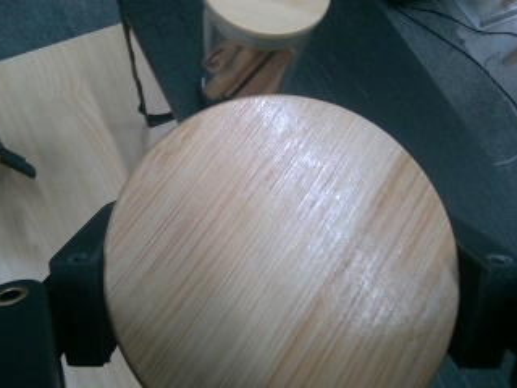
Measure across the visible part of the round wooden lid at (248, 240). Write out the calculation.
Actual size ~ 7.2 cm
Opposite edges: (107, 240), (453, 240)
Apparent size = 453 - 107 = 346 px
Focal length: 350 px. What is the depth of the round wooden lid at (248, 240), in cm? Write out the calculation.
Depth = focal length * actual size / apparent size = 350 * 7.2 / 346 = 7.3 cm
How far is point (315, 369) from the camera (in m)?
0.065
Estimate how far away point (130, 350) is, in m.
0.065
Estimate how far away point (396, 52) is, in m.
0.286
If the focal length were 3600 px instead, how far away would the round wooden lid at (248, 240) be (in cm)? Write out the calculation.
Depth = focal length * actual size / apparent size = 3600 * 7.2 / 346 = 74.9 cm
